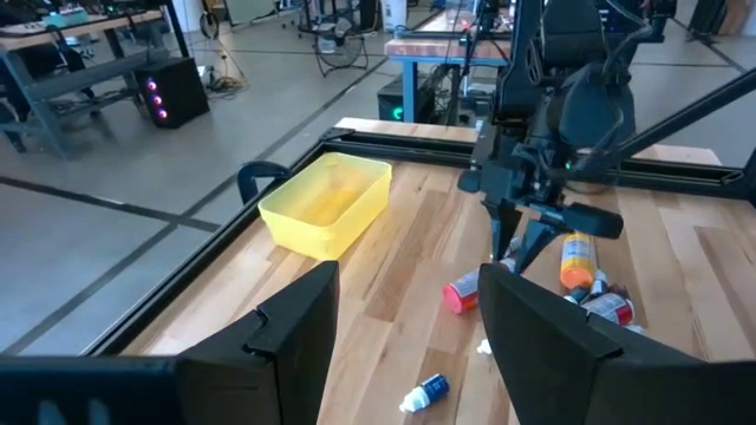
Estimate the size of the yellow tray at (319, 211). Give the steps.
Actual size ~ 20.8 cm
Edges: (278, 244), (386, 163)
Apparent size = sqrt((386 - 278)**2 + (244 - 163)**2) = 135 px
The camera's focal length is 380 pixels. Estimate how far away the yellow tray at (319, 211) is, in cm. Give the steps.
Distance from the camera = focal length * actual size / apparent size = 380 * 20.8 / 135 = 58.5 cm
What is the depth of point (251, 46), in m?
5.288
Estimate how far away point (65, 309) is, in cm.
161.3
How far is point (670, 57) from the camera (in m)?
4.299
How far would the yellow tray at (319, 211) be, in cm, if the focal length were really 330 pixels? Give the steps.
Distance from the camera = focal length * actual size / apparent size = 330 * 20.8 / 135 = 50.8 cm
